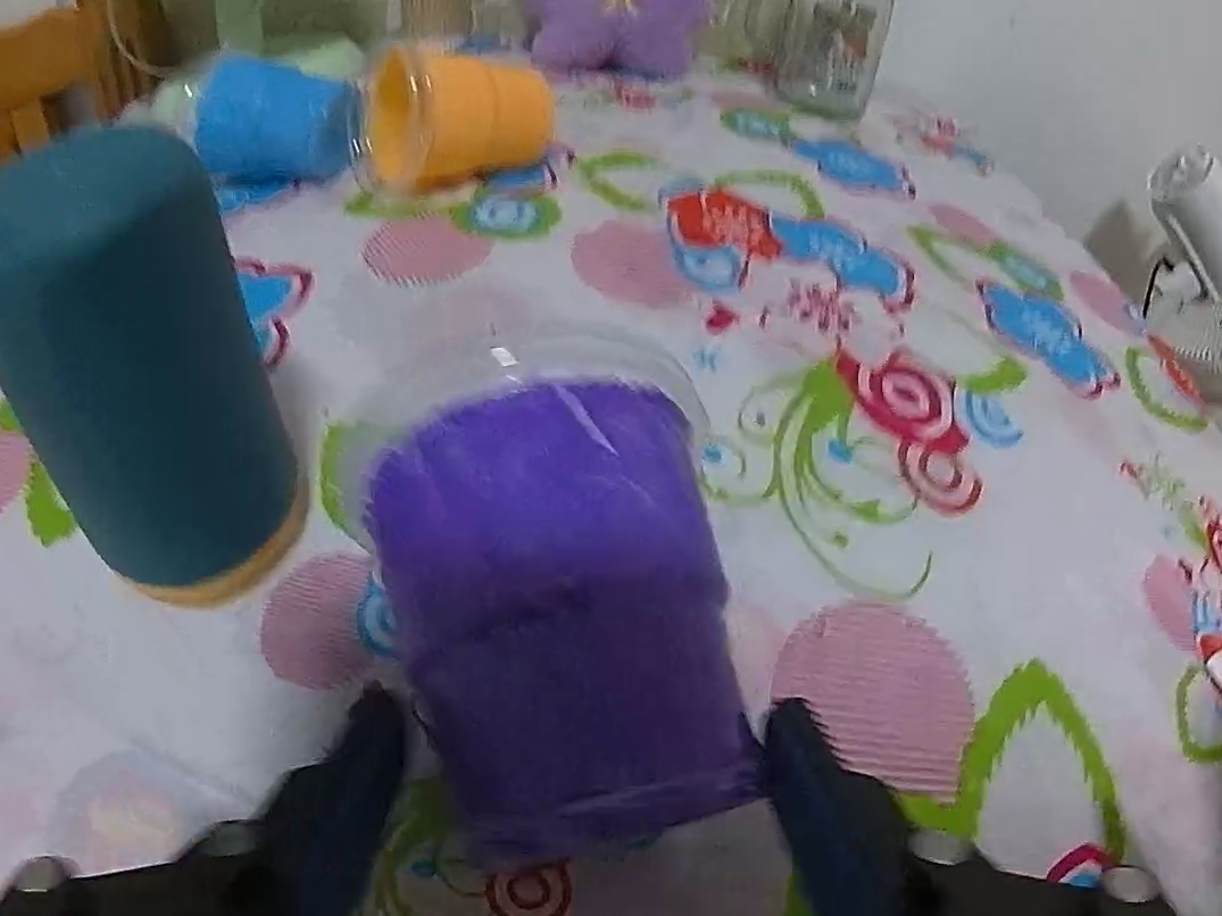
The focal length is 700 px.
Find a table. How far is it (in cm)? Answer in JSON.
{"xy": [973, 548], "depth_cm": 18.7}
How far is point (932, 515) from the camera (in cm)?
19.3
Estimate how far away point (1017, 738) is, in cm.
15.0
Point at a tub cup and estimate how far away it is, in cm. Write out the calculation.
Position in the image: (564, 616)
Edges: (508, 391), (615, 843)
Apparent size = √((615 - 508)² + (843 - 391)²) = 464 px
Actual size ≈ 7.3 cm
Depth = focal length × actual size / apparent size = 700 × 7.3 / 464 = 11.0 cm
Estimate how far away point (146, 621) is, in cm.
15.4
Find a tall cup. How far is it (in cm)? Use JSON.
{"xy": [121, 366], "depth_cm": 10.3}
